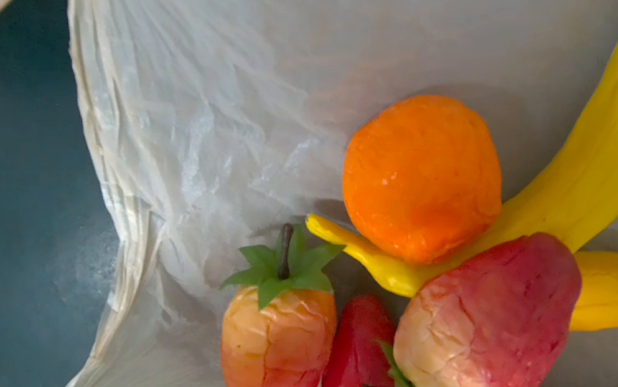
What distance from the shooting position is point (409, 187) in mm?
158

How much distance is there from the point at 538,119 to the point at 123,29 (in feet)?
0.611

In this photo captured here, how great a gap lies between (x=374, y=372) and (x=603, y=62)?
15.9 centimetres

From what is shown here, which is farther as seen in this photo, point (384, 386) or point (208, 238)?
point (208, 238)

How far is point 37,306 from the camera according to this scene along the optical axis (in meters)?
0.216

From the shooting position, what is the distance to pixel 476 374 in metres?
0.135

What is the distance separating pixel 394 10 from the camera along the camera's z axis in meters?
0.187

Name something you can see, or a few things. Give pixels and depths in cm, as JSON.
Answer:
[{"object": "fruits", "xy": [490, 329], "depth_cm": 13.7}]

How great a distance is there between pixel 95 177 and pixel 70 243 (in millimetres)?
34

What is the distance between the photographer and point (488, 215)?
0.162 metres

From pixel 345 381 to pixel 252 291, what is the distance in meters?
0.053

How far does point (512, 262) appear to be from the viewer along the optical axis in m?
0.146

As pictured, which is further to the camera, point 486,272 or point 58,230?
point 58,230

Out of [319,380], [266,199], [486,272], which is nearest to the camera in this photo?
[486,272]

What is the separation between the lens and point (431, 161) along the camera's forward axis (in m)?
0.157

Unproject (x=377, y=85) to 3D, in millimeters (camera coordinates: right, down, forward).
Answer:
(31, -43, 190)

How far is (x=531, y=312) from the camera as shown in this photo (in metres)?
0.137

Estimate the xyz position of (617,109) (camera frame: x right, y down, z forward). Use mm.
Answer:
(122, -30, 164)
